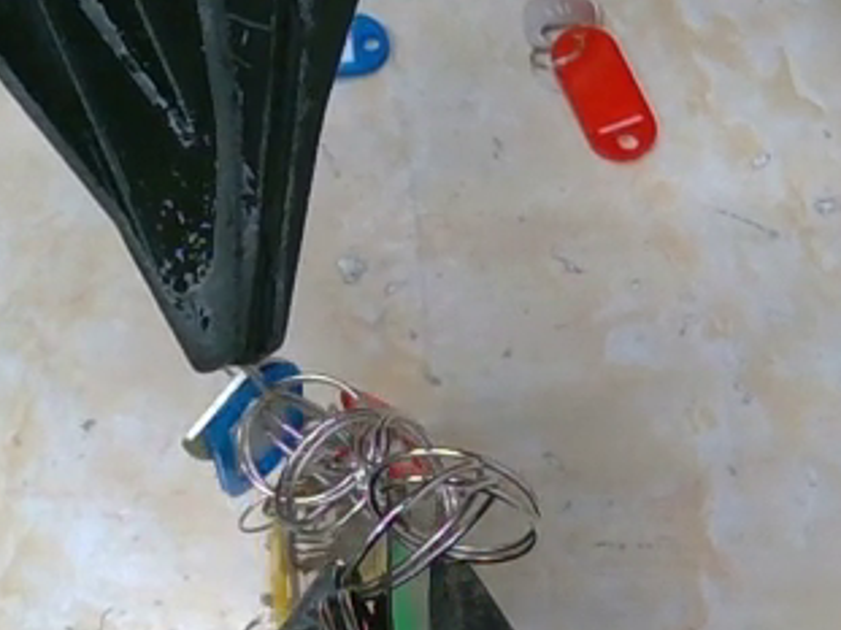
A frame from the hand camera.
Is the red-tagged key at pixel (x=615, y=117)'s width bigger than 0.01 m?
Yes
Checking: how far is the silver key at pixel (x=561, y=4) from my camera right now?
0.342 m
